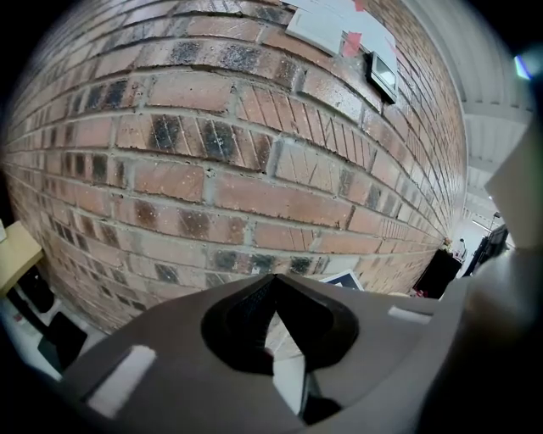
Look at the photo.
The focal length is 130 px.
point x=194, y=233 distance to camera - 0.18 metres
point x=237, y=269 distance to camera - 0.22 metres
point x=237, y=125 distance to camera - 0.14 metres
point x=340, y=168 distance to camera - 0.19 metres
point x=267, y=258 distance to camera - 0.22 metres
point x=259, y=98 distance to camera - 0.13 metres
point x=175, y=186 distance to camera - 0.15 metres
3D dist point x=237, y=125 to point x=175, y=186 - 0.12 metres
